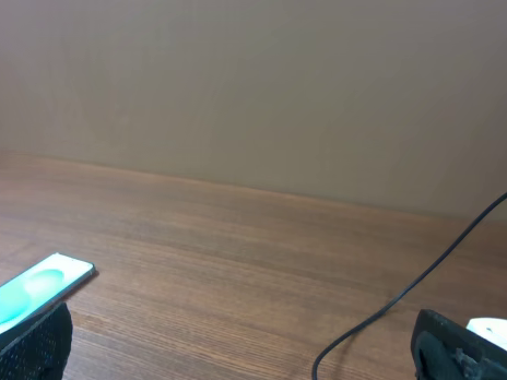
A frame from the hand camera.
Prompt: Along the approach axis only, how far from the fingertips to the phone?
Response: 21.6 cm.

